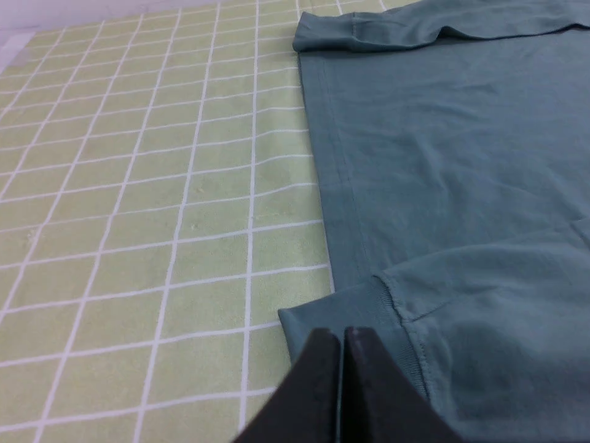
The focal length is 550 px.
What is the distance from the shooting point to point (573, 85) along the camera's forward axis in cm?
42.8

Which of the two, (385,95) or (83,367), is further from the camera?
(385,95)

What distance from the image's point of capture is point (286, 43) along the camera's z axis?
580 millimetres

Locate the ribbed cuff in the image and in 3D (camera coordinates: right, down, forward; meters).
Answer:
(338, 308), at (0.023, 0.045, 0.287)

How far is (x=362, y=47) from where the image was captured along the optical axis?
0.53m

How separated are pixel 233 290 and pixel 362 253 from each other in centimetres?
7.6

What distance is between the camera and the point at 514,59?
473mm

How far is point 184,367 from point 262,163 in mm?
177

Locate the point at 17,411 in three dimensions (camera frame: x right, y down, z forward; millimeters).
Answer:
(-132, 91, 274)

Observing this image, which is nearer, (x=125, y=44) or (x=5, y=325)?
(x=5, y=325)

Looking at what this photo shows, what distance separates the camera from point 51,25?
71.2 cm

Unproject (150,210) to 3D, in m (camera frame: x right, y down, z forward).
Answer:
(-0.098, -0.007, 0.386)

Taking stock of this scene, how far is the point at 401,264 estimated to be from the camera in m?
0.31

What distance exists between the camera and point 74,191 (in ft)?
1.38

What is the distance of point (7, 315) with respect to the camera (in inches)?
12.89

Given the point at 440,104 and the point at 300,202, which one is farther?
the point at 440,104

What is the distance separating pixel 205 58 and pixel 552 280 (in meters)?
0.42

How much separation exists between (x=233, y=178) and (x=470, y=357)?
216 millimetres
